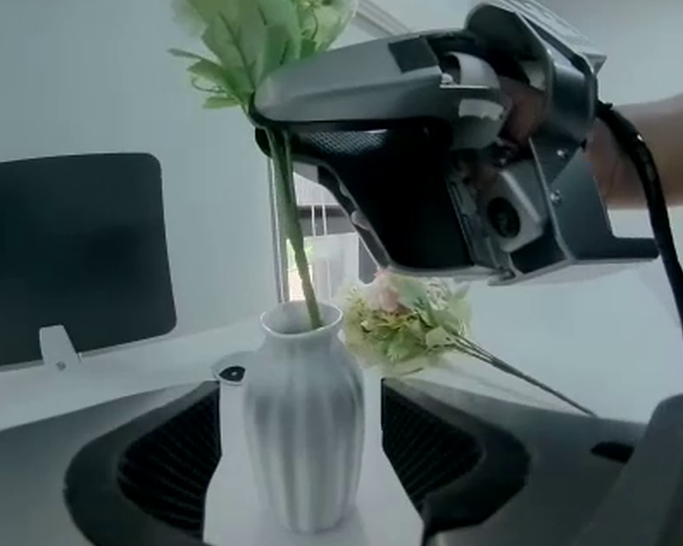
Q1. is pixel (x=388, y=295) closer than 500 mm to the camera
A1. yes

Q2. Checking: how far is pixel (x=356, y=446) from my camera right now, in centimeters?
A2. 11.2 cm

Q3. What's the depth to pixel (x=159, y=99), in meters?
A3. 0.357 m

